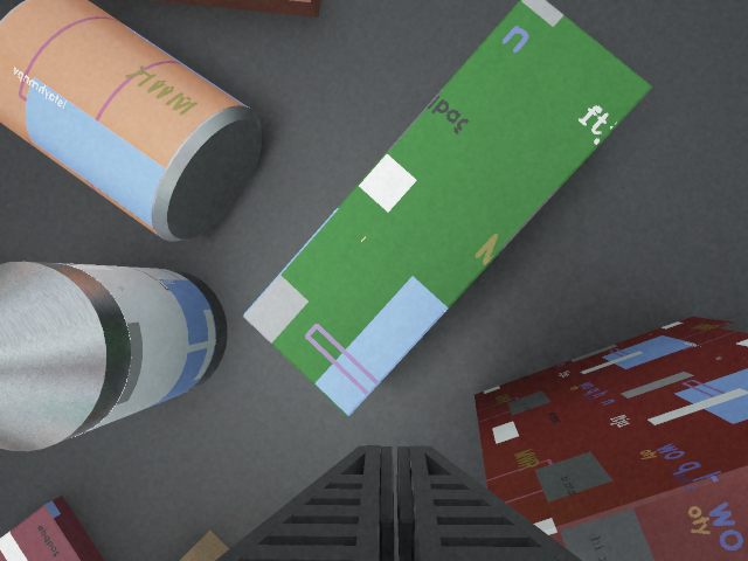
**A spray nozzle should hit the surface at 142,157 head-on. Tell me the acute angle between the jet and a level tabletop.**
80 degrees

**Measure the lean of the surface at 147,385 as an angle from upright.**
0 degrees

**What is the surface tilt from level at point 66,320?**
56 degrees

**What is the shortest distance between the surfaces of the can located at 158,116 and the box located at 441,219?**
0.06 metres

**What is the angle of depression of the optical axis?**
82 degrees

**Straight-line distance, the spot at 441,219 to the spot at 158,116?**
0.13 metres

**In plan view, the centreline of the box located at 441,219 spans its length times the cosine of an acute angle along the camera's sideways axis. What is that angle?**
48 degrees

